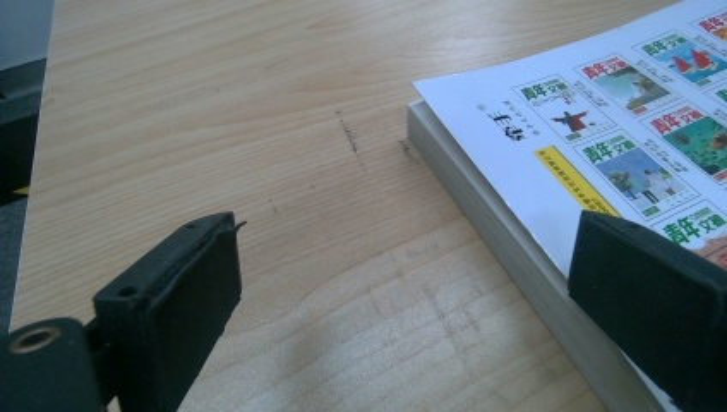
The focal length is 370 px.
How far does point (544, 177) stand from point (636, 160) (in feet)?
0.12

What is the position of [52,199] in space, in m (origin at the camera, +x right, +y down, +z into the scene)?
(-0.146, -0.003, 0.172)

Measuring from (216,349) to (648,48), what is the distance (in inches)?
8.55

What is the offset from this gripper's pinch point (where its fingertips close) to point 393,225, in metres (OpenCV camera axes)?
(0.002, 0.000, 0.034)

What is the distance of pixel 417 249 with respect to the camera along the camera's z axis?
0.14m

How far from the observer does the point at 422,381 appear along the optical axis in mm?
116

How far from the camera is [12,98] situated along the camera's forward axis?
118.6 centimetres

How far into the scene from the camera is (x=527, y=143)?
135 mm

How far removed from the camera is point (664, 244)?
0.229ft

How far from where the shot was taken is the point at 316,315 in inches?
5.14

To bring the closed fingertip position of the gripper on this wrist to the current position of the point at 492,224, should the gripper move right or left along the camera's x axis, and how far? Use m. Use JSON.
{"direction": "right", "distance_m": 0.035}

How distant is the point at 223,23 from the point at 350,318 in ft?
0.70

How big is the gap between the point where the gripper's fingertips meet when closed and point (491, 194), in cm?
3.9

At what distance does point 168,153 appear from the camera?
0.18 m

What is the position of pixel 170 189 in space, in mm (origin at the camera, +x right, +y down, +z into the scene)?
(-88, -8, 169)

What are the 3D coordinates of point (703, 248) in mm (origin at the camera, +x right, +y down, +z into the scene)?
(103, 13, 112)

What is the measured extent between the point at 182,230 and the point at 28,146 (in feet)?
4.42

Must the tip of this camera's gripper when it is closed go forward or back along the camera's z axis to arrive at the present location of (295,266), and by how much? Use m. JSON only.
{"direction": "forward", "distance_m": 0.028}

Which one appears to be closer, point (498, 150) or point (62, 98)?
point (498, 150)

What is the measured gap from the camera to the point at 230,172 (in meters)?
0.17

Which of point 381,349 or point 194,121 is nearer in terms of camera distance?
point 381,349

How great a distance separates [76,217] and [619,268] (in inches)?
7.97

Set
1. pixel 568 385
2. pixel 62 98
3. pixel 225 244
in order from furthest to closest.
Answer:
1. pixel 62 98
2. pixel 568 385
3. pixel 225 244

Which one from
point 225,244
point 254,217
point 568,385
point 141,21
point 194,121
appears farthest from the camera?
point 141,21

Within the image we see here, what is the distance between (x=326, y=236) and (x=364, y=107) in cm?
7.3

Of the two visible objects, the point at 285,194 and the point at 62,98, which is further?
the point at 62,98

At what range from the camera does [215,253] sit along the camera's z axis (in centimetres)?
7.8
